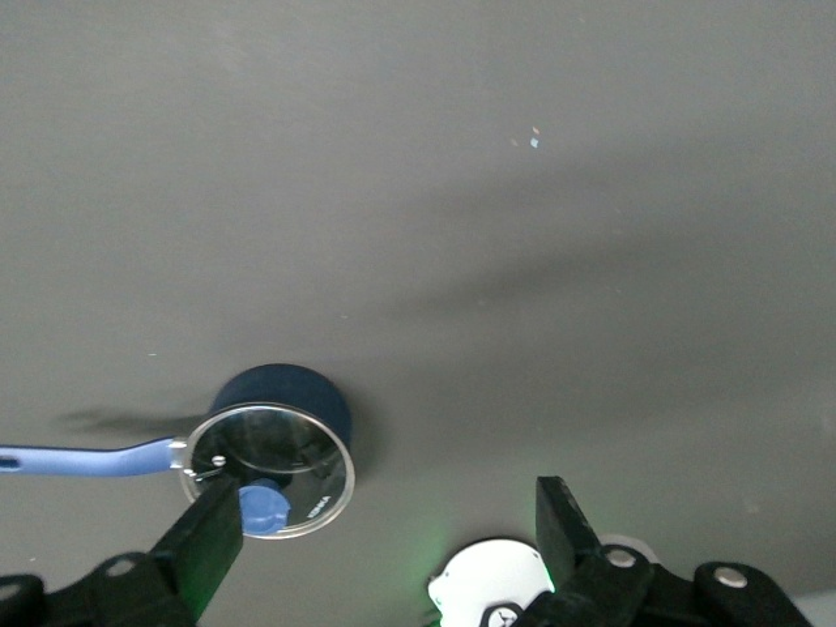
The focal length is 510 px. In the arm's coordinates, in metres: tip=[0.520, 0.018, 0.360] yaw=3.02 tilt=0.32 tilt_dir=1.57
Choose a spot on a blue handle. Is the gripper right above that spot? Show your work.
Blue handle: at (146, 457)
Going straight down, the gripper lands at: (394, 237)
Error right in the image ≈ -0.259 m
Error up in the image ≈ -0.202 m
Image right, in the arm's axes = (cos(yaw), sin(yaw)) = (cos(3.02), sin(3.02)) = (-0.993, 0.121)
Image up, in the arm's axes = (-sin(yaw), cos(yaw)) = (-0.121, -0.993)
Move = error right · image right + error up · image up = -0.259 · (-0.993, 0.121) + (-0.202) · (-0.121, -0.993) = (0.282, 0.169) m
Goal = tip + move = (0.520, 0.018) + (0.282, 0.169) = (0.802, 0.187) m
Distance to move = √(0.282² + 0.169²) = 0.329 m
Lined up (within 0.02 m)? 0.329 ≥ 0.02, so no
